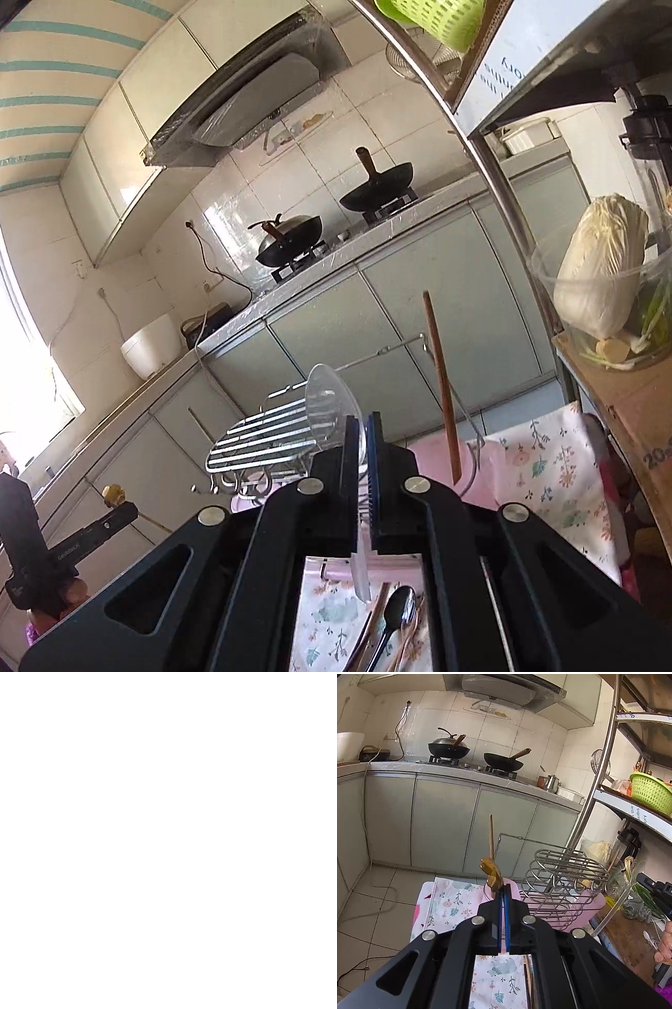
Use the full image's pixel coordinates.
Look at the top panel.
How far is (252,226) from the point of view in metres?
1.476

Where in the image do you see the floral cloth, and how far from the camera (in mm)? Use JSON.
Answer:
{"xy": [556, 466], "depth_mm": 274}

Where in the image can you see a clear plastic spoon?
(328, 408)

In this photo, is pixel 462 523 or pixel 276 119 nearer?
pixel 462 523

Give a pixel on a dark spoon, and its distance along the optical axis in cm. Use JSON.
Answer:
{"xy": [401, 605], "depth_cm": 23.8}

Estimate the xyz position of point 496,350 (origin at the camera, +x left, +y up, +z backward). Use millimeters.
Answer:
(-537, -47, -974)

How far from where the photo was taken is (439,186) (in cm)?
128.1

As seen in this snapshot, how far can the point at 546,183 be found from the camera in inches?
27.88

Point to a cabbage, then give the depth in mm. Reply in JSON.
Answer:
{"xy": [602, 264], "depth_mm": 270}

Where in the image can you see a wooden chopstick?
(443, 388)

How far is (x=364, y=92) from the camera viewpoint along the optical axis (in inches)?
46.05

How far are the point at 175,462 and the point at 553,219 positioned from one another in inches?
57.68

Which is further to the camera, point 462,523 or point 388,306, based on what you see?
point 388,306

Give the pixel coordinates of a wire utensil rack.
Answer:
(267, 440)

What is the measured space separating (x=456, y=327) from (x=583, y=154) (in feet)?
2.285

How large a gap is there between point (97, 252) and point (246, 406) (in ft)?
4.102

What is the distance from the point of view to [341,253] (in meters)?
0.956

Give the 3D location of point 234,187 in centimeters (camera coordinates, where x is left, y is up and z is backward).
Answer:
(54.8, 78.3, -150.7)

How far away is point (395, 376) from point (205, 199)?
1.387 meters

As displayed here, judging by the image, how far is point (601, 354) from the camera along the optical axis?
307 millimetres

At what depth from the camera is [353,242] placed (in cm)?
93.3

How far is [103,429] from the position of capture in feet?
2.535

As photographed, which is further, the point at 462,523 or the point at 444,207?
the point at 444,207
